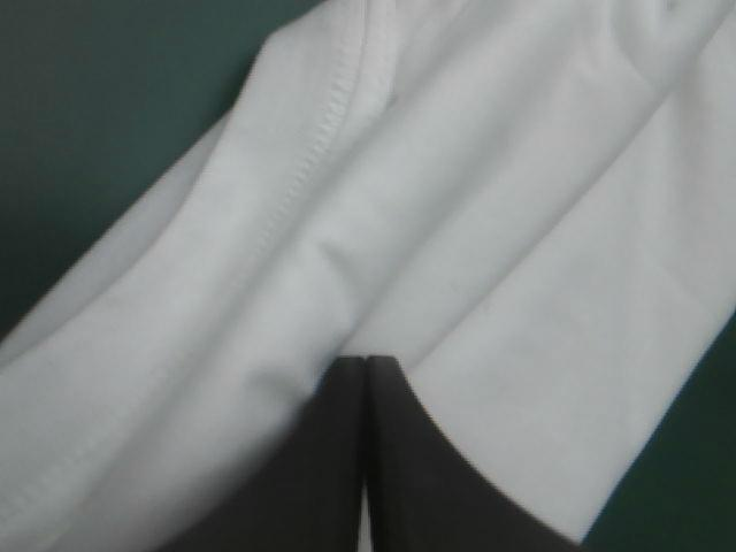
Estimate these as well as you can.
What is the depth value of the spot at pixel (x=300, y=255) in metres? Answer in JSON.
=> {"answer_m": 0.116}
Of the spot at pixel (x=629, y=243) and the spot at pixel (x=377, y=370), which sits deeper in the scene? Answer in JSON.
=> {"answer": "spot at pixel (x=629, y=243)"}
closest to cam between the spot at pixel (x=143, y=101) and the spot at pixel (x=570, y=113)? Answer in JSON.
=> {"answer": "spot at pixel (x=143, y=101)"}
